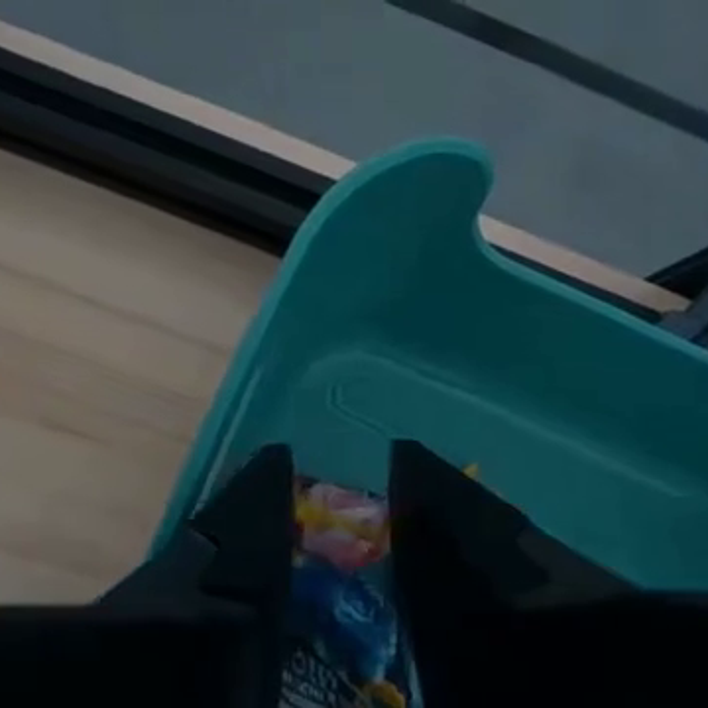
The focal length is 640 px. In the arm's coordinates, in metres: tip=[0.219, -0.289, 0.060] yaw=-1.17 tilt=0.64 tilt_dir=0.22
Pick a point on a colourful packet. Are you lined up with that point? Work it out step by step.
Colourful packet: pixel (337, 541)
Where the gripper would land if it went straight down: (268, 492)
Gap right in the image ≈ 0.015 m
Gap up in the image ≈ -0.013 m
Image right, in the arm's axes = (cos(yaw), sin(yaw)) = (cos(-1.17), sin(-1.17)) = (0.390, -0.921)
Image up, in the arm's axes = (-sin(yaw), cos(yaw)) = (0.921, 0.390)
Move = gap right * image right + gap up * image up = 0.015 * (0.390, -0.921) + (-0.013) * (0.921, 0.390) = (-0.006, -0.019) m
New position = tip + move = (0.219, -0.289) + (-0.006, -0.019) = (0.213, -0.308) m
Distance to move = sqrt((-0.006)^2 + (-0.019)^2) = 0.01992 m
Lined up (within 0.02 m)? 0.01992 < 0.02, so yes
